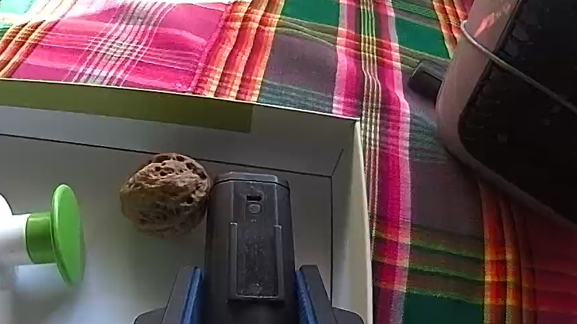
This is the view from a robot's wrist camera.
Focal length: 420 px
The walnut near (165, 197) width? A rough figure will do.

Approx. 0.03 metres

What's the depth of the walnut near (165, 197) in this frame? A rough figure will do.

Approx. 0.13 metres

